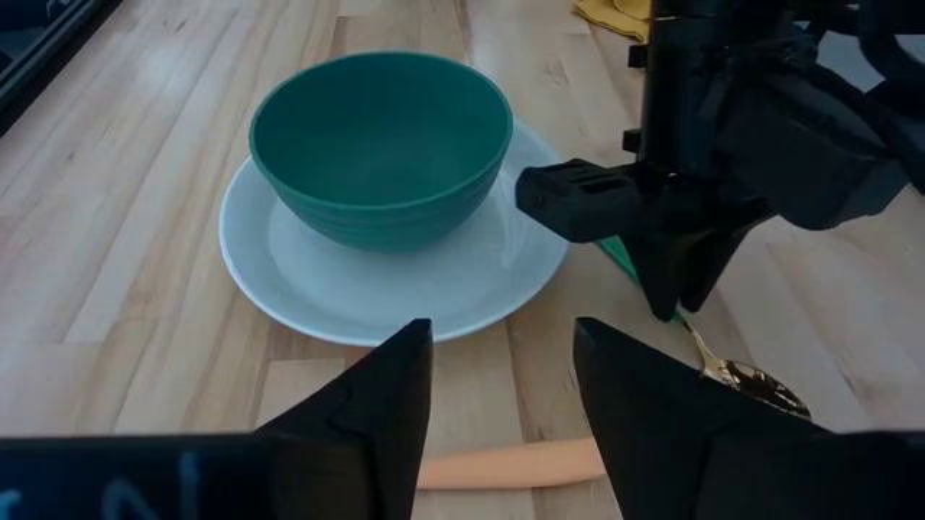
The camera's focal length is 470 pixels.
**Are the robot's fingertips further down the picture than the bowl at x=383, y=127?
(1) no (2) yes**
(2) yes

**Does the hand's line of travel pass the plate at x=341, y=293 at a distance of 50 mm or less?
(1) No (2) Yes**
(1) No

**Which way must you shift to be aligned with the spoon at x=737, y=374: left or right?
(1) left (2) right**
(2) right

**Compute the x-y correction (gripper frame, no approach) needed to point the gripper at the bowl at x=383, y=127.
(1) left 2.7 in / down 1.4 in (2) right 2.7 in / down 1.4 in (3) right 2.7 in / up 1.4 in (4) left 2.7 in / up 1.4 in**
(4) left 2.7 in / up 1.4 in

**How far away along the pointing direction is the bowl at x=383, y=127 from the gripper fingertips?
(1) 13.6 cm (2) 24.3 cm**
(2) 24.3 cm

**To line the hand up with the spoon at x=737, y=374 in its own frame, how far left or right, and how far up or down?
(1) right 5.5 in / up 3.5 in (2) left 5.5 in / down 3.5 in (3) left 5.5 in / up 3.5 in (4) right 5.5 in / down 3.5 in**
(4) right 5.5 in / down 3.5 in

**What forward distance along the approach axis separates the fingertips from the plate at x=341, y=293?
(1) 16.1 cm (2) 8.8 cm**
(1) 16.1 cm

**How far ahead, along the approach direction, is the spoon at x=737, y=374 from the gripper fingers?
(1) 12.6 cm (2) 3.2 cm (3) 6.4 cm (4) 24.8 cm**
(1) 12.6 cm

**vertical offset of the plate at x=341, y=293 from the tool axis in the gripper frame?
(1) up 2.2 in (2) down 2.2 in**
(2) down 2.2 in

